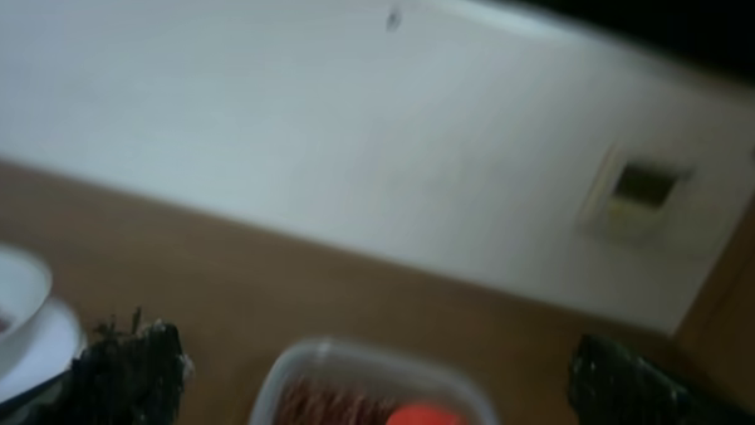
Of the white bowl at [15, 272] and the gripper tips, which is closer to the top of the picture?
the white bowl at [15, 272]

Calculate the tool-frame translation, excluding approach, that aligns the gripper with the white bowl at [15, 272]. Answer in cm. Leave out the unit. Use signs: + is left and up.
(+26.0, -9.5)

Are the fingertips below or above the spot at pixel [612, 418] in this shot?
above

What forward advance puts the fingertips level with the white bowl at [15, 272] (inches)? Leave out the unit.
6.4

